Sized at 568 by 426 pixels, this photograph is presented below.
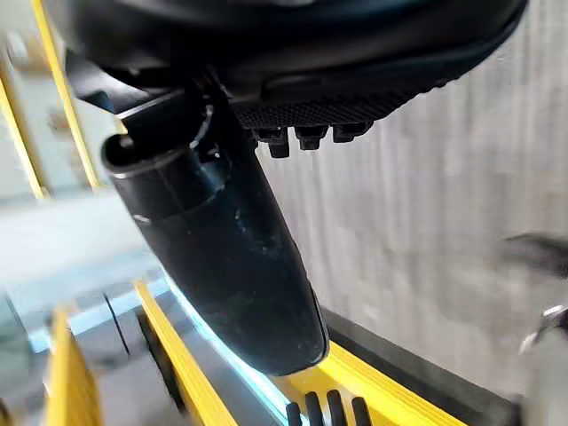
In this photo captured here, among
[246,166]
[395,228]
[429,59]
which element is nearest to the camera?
[429,59]

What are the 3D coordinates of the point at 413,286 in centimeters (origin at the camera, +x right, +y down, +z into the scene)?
(38.5, 18.9, 78.9)

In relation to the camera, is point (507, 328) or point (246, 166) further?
point (507, 328)

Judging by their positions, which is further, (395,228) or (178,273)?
(395,228)

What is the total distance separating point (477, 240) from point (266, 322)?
0.706 metres

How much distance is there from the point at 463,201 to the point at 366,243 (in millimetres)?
322

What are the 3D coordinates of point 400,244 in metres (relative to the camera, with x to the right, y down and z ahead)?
(0.348, 0.066, 0.787)

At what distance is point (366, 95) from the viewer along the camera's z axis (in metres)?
0.062

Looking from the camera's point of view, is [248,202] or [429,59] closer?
[429,59]

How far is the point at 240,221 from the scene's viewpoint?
0.071 m

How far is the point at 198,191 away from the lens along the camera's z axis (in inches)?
2.51

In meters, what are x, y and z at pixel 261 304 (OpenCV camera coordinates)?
(-0.006, 0.025, 0.082)

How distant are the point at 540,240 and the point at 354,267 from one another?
50.9 centimetres

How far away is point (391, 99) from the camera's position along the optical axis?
0.066m

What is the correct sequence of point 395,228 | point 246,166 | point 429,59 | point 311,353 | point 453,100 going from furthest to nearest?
point 395,228, point 453,100, point 311,353, point 246,166, point 429,59

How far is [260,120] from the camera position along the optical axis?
7.6 cm

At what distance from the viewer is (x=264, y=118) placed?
7.5 centimetres

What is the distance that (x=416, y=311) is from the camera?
801mm

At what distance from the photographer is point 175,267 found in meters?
0.074

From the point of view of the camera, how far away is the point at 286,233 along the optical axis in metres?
0.086

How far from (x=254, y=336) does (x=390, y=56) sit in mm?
83

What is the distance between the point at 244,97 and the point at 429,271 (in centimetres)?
81.3

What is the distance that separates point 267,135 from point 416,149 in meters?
0.671
